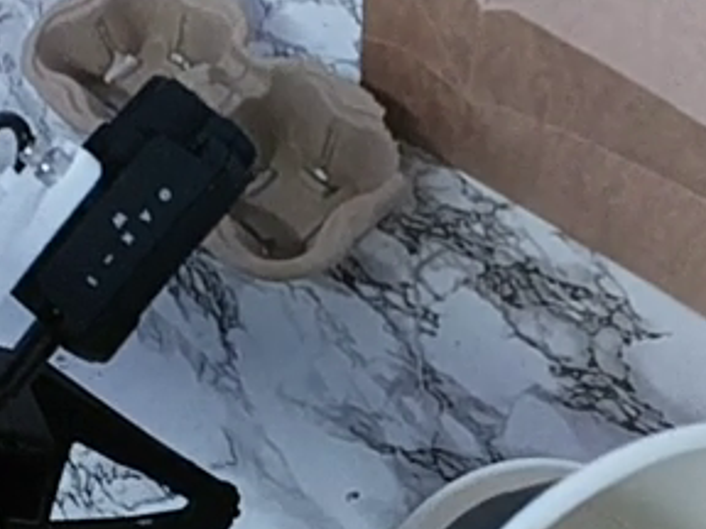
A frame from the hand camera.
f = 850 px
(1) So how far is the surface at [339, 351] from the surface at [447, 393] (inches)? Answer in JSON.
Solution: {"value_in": 2.0}
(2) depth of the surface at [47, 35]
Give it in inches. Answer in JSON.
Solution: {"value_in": 16.0}
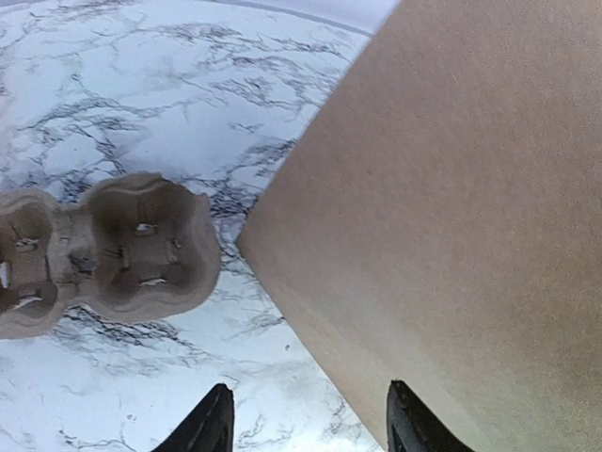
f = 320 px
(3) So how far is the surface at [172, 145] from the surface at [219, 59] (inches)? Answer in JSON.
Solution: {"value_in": 5.0}
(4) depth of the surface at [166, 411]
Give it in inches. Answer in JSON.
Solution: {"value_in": 8.1}
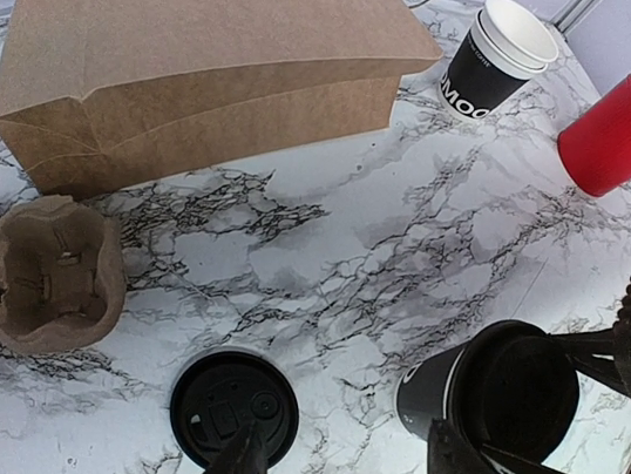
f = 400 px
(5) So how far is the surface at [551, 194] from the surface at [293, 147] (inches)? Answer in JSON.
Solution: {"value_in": 11.9}
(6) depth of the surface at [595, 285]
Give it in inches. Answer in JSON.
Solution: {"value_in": 14.7}
